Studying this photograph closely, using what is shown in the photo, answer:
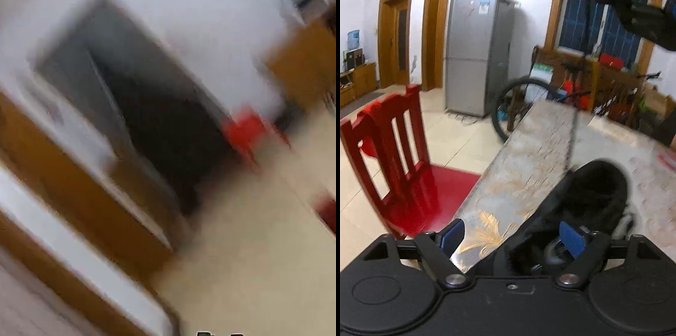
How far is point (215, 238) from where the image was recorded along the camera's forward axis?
3.08 metres

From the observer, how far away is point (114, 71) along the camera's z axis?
3773 mm

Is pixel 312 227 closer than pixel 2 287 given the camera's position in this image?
No

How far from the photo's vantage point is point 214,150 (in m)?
3.86

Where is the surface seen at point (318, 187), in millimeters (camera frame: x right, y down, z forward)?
(829, 101, 2423)

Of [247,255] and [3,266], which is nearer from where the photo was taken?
[3,266]

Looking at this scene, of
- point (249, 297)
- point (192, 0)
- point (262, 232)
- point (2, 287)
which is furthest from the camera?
point (192, 0)

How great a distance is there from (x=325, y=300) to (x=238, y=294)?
2.205ft

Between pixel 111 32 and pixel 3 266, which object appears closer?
pixel 3 266

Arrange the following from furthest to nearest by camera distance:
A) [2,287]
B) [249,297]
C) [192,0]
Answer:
[192,0] > [249,297] > [2,287]

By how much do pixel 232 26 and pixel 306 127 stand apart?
1.06m

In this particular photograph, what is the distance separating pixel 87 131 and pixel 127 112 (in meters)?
0.38

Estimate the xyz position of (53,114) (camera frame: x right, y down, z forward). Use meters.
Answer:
(-0.915, -0.440, 3.551)

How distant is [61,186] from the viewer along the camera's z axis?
10.108 ft

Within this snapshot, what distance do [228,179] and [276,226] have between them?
136.9cm

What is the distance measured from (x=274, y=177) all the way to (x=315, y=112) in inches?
29.08

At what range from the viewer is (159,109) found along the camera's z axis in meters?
3.81

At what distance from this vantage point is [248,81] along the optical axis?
3.74m

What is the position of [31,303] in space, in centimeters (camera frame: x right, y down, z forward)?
(-59.9, 56.3, 184.0)

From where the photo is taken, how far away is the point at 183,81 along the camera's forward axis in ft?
12.32

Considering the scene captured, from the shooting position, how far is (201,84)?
377.2 centimetres

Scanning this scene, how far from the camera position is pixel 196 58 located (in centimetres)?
372.8

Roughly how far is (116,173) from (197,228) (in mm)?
774
